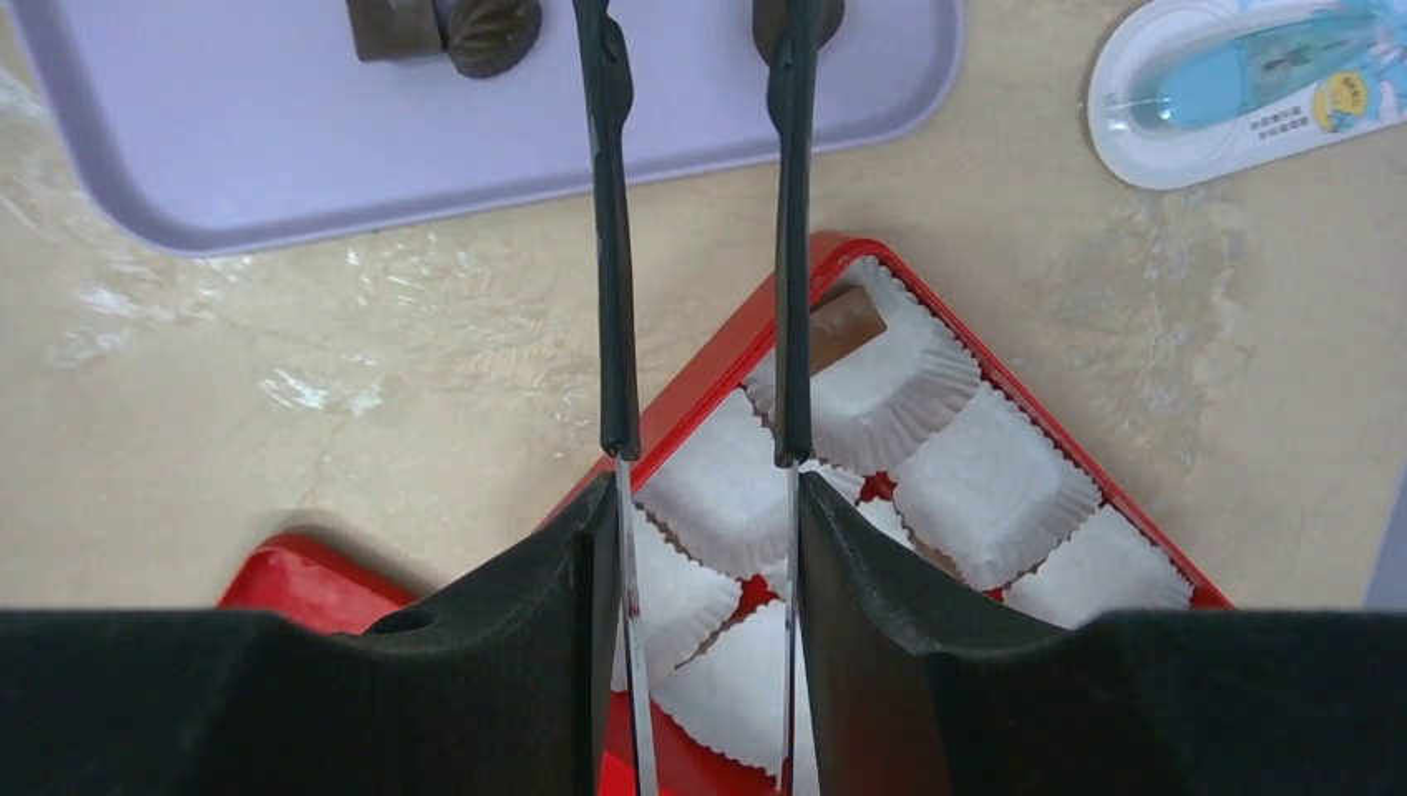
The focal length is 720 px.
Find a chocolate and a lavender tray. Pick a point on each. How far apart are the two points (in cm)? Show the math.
Chocolate: pixel (495, 40), depth: about 23.7 cm
Lavender tray: pixel (256, 141), depth: about 25.1 cm
Offset across the image: about 9.3 cm
Depth offset = 25.1 - 23.7 = 1.4 cm
Total distance = sqrt(offset across the image^2 + depth offset^2) = sqrt(9.3^2 + 1.4^2) = 9.4 cm
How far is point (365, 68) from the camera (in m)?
0.247
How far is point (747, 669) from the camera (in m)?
0.315
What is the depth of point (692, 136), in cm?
26.2
